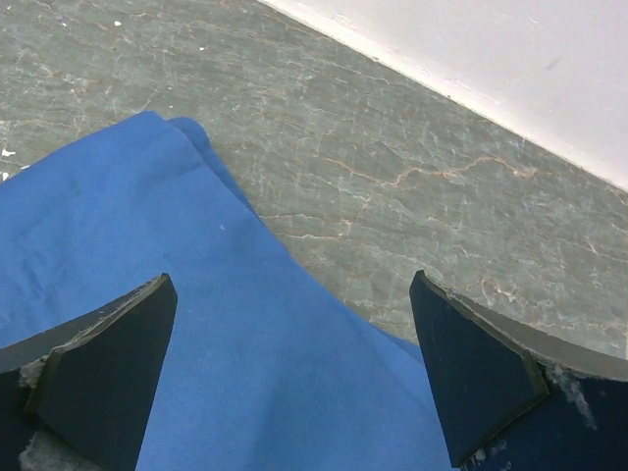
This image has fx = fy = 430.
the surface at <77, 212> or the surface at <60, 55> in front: surface at <77, 212>
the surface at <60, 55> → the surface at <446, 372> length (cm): 49
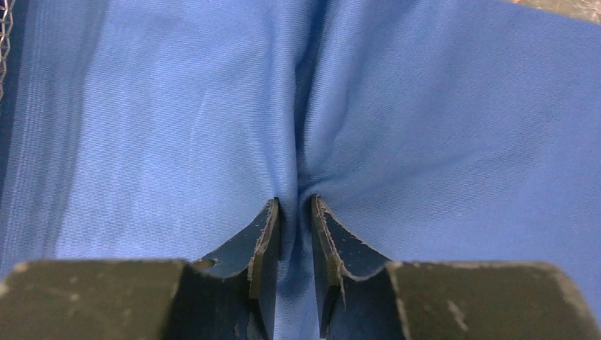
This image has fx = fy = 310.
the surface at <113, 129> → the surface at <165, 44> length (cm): 5
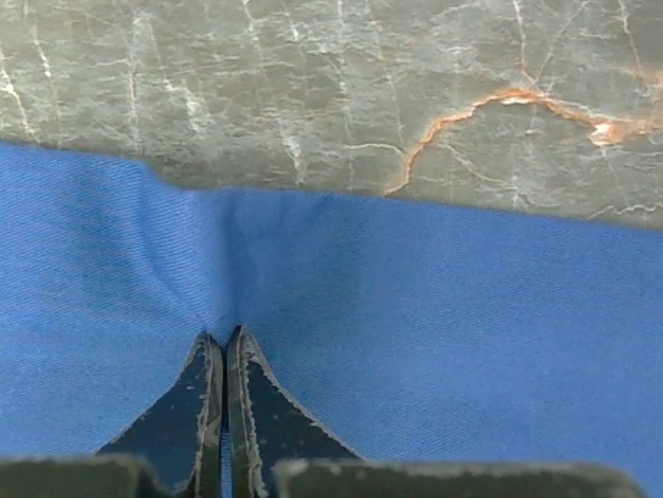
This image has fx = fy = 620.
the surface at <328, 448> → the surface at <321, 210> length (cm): 8
